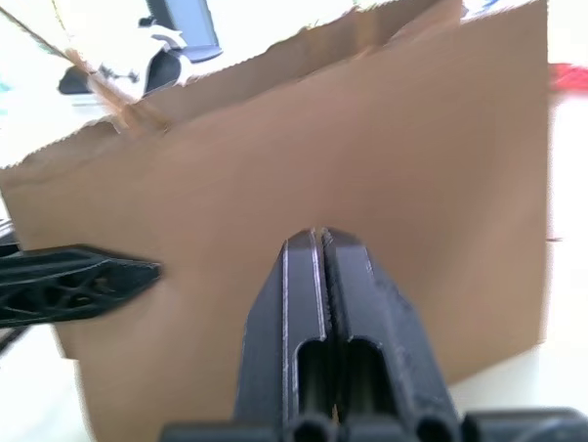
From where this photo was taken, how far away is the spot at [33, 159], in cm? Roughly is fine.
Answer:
12 centimetres
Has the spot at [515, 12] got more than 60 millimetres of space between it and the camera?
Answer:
yes
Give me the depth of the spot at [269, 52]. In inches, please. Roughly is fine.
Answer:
5 inches
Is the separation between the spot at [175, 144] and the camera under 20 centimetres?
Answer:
yes
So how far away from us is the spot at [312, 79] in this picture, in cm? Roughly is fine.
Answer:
11 centimetres
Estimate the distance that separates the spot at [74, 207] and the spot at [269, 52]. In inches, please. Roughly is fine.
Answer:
3 inches
